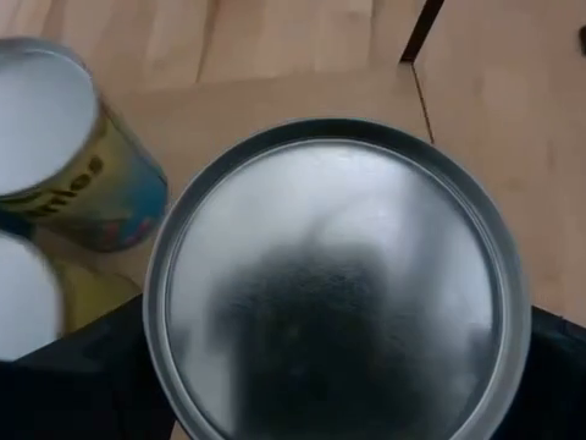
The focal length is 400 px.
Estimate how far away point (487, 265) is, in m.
0.078
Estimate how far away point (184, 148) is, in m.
0.258
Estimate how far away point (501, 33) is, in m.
0.338
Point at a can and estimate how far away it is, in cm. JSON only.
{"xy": [23, 144], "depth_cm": 15.1}
